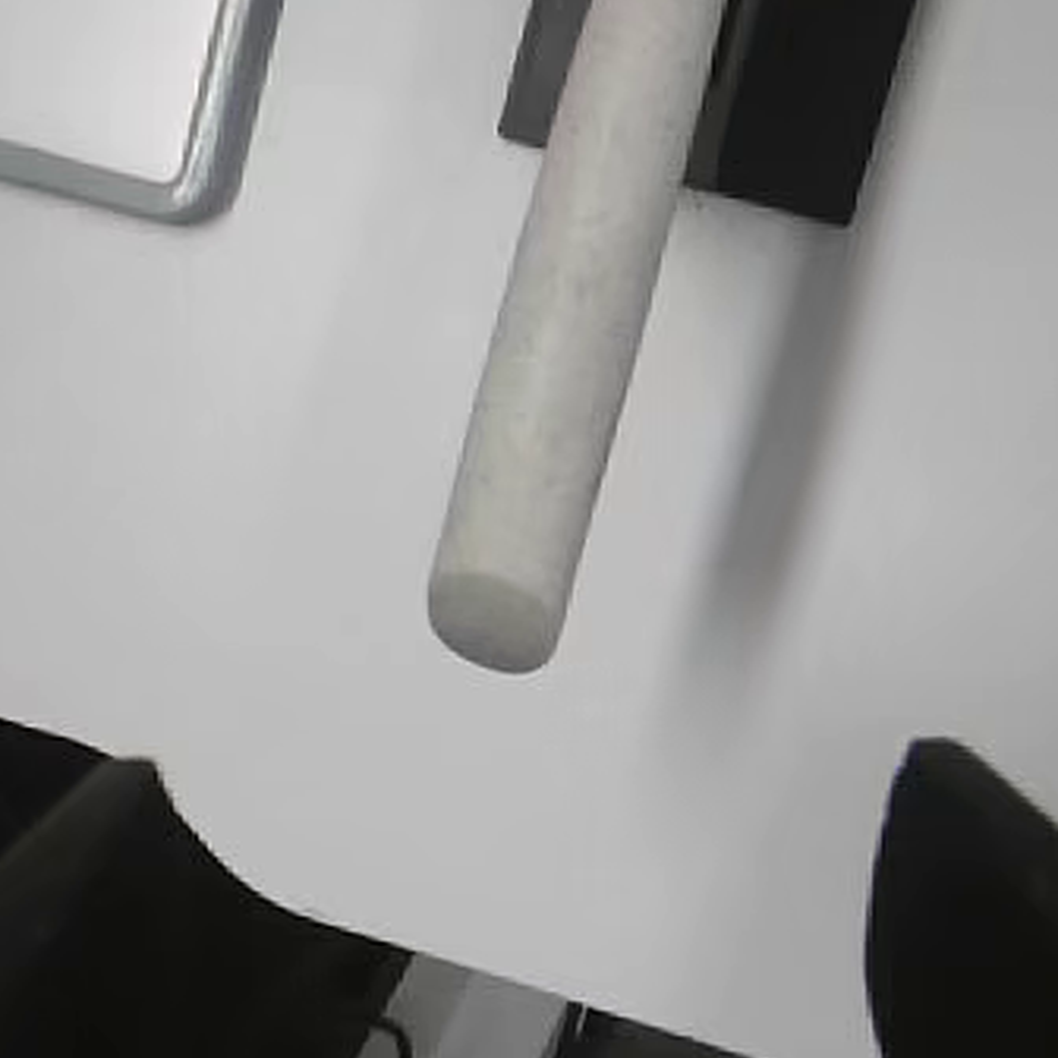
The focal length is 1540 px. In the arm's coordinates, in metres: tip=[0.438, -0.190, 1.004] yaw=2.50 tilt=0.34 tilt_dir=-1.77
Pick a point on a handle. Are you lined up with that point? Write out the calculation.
Handle: pixel (599, 212)
Going straight down, the gripper lands at: (664, 547)
Error right in the image ≈ -0.001 m
Error up in the image ≈ 0.059 m
Image right, in the arm's axes = (cos(yaw), sin(yaw)) = (cos(2.50), sin(2.50)) = (-0.801, 0.598)
Image up, in the arm's axes = (-sin(yaw), cos(yaw)) = (-0.598, -0.801)
Move = error right × image right + error up × image up = -0.001 × (-0.801, 0.598) + 0.059 × (-0.598, -0.801) = (-0.034, -0.048) m
Goal = tip + move = (0.438, -0.190) + (-0.034, -0.048) = (0.404, -0.238) m
Length of the move = √((-0.034)² + (-0.048)²) = 0.059 m
Lined up (within 0.02 m)? 0.059 ≥ 0.02, so no
